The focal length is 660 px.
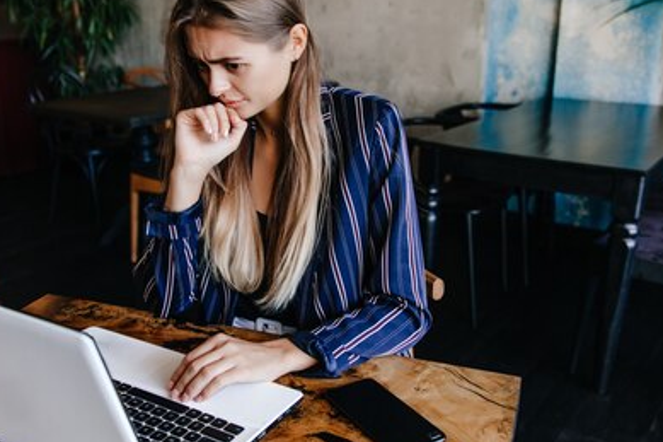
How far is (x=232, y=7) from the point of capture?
42.6 inches

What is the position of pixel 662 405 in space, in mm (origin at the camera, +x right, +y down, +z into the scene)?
(1069, 596, 2216)

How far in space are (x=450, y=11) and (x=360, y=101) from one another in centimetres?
269

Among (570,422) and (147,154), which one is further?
(147,154)

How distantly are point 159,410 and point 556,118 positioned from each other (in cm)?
243

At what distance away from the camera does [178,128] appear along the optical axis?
119cm

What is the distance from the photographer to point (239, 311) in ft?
4.43

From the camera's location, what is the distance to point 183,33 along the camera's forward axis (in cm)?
118

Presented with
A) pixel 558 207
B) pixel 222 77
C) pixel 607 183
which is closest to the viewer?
pixel 222 77

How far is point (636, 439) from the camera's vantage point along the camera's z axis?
2045 millimetres

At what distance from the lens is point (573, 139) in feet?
7.93

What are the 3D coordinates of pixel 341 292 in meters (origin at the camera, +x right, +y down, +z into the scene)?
(0.02, 0.13, 1.22)

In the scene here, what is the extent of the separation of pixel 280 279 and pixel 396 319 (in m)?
0.26

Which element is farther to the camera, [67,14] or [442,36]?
[67,14]

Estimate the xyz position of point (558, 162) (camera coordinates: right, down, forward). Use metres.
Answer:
(0.70, -0.18, 2.10)

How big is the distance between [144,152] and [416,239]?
2.68m

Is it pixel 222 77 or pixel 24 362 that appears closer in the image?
pixel 24 362

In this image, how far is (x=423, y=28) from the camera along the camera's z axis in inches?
150

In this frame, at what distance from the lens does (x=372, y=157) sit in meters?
1.21

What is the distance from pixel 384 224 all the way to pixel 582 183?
1.14m

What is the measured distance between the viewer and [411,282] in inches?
44.7

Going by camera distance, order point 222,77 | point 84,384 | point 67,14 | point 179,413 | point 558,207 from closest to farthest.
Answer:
point 84,384 → point 179,413 → point 222,77 → point 558,207 → point 67,14

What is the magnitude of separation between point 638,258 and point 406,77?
82.6 inches
